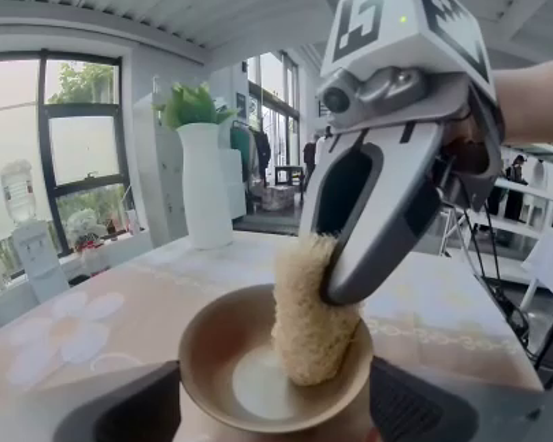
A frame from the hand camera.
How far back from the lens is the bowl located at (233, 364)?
Approximately 12.4 cm.
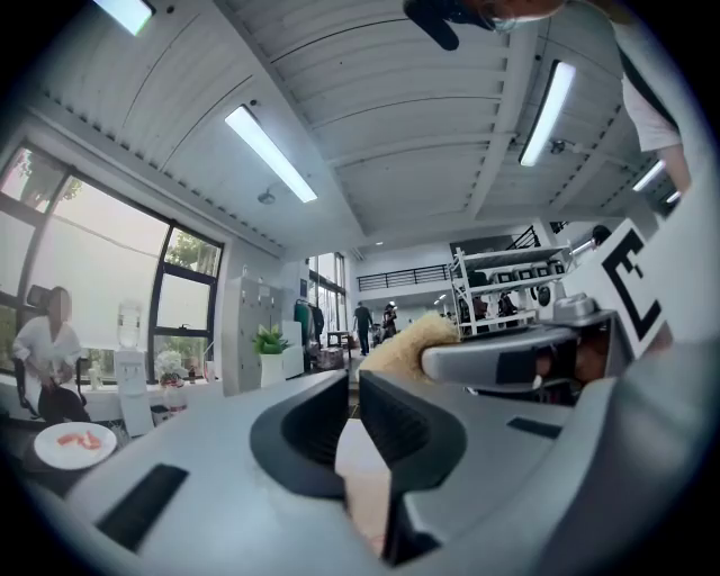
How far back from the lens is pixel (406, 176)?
Approximately 186.7 cm.
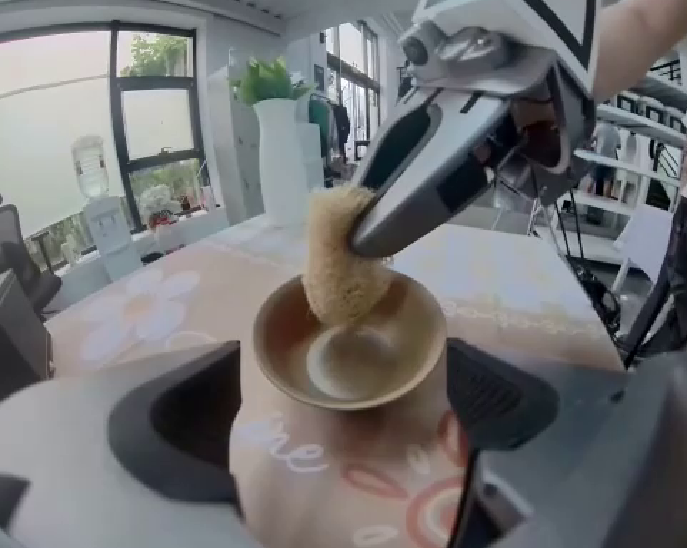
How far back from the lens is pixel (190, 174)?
Approximately 205.3 cm.
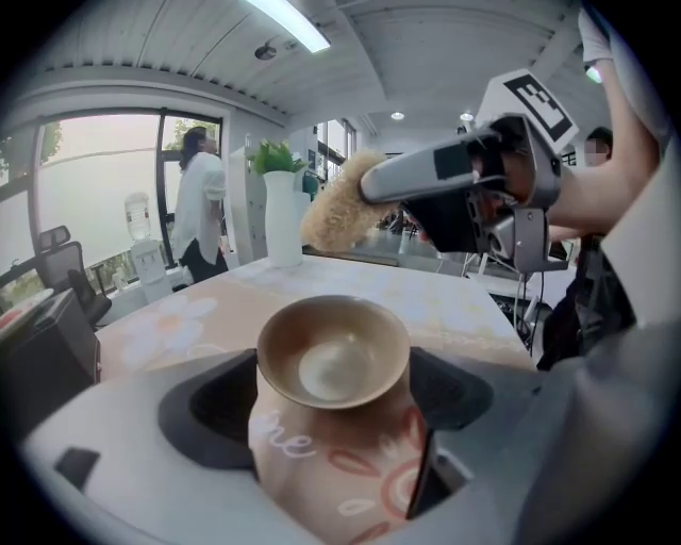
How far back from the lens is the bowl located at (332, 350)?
Approximately 14.7 cm.
